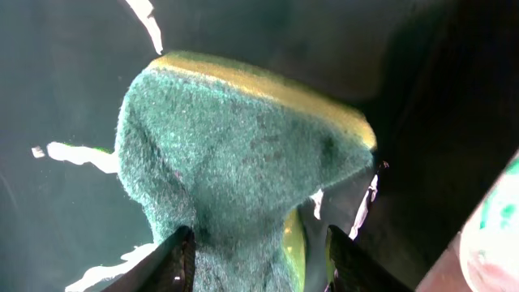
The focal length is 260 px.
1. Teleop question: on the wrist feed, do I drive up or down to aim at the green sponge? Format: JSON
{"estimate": "up"}
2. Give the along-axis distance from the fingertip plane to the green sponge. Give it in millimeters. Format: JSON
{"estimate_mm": 8}
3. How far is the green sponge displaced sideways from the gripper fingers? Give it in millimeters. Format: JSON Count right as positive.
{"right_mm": -7}
